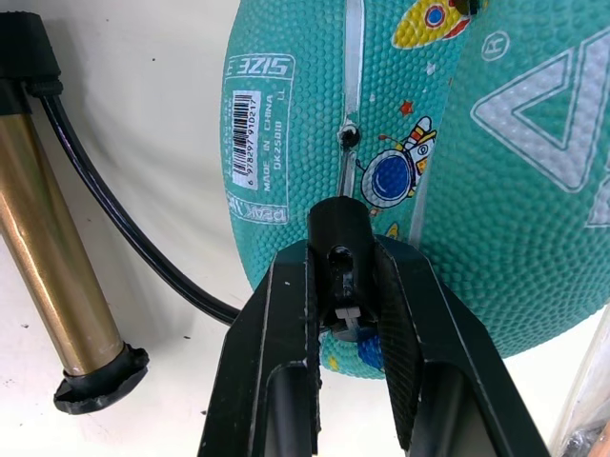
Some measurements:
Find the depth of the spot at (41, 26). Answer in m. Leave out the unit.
0.150
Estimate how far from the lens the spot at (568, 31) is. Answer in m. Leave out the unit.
0.069
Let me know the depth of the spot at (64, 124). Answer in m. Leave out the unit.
0.157
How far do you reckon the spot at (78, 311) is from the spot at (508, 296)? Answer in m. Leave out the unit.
0.180
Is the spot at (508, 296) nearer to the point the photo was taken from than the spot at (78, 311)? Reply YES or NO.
YES
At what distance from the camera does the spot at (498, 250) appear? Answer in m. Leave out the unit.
0.082
